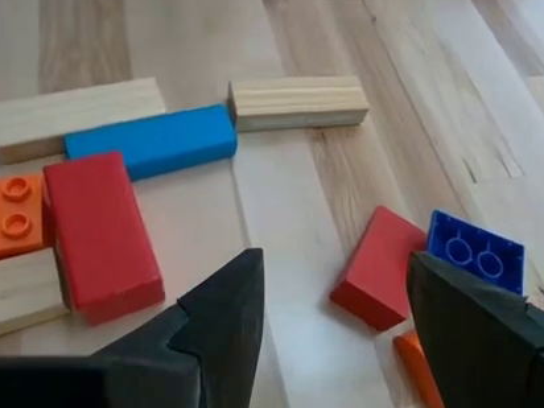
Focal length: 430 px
Q1. At what distance from the camera does point 70,99 appear in cm?
A1. 20.6

Q2. Depth of point 231,41 from the viewer in cm?
A2. 26.3

Q3. Check whether the distance from the camera to point 446,77 exceeds 60 centimetres. (Y/N)
A3. N

Q4. Check if point 400,64 is closer to camera than point 38,262. (Y/N)
A4. N

Q5. What's the depth to point 3,68 in cm?
A5. 22.6

Q6. Please give distance of point 231,41 from point 131,242. [cm]
A6. 15.4

